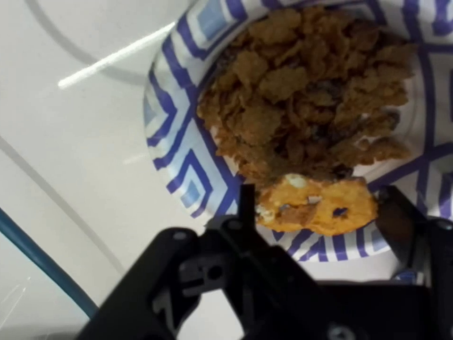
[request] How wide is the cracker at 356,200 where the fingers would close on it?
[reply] 3.1 cm
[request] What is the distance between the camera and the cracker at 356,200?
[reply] 15.3 cm
